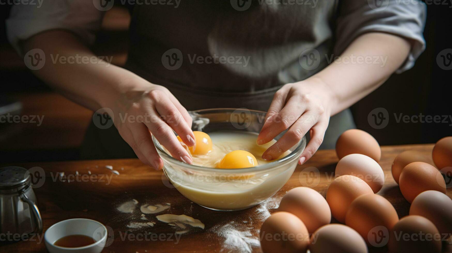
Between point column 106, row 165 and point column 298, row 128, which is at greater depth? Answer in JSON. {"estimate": "point column 106, row 165"}
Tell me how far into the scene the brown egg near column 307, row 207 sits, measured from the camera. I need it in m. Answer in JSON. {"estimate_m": 0.549}
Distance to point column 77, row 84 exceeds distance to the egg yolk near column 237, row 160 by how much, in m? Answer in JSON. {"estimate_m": 0.117}
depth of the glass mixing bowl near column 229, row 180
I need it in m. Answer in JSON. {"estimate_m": 0.566}
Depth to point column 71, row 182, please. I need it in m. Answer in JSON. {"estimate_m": 0.683}
